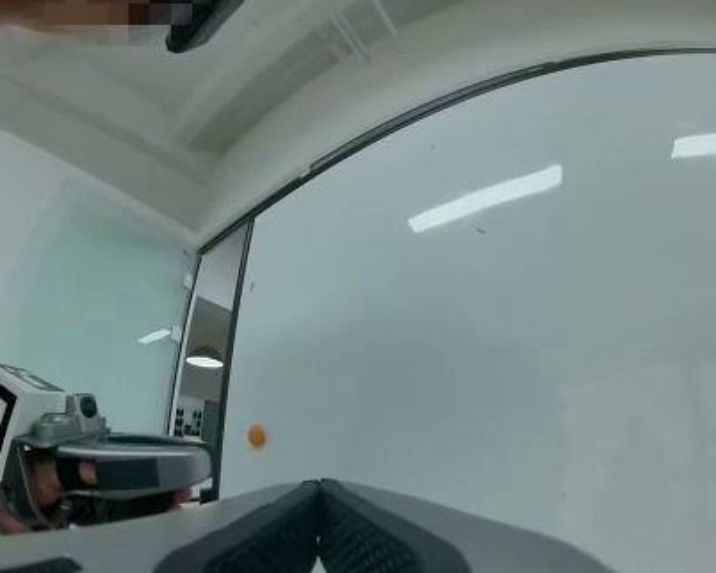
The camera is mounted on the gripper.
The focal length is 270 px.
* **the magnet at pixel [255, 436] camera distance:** 31.8 cm
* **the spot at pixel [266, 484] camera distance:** 27.2 cm
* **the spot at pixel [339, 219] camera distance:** 41.4 cm
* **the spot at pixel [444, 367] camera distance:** 23.9 cm
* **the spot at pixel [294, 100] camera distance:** 184.6 cm
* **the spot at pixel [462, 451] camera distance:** 19.6 cm
